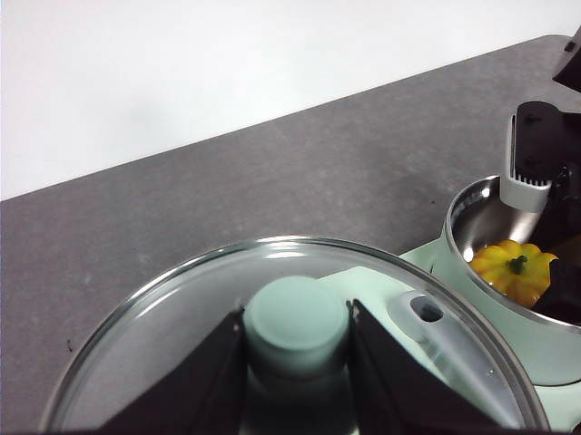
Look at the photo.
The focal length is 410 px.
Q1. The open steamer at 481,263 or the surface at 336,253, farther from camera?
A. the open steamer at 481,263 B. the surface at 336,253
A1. A

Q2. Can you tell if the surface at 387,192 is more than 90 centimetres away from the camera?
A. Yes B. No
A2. B

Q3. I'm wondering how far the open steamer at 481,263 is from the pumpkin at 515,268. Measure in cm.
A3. 2.5 centimetres

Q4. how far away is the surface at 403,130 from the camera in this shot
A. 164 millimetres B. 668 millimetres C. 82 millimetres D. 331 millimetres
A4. B

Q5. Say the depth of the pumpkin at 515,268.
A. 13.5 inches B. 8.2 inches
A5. A

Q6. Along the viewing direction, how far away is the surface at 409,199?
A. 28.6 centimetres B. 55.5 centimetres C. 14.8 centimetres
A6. B

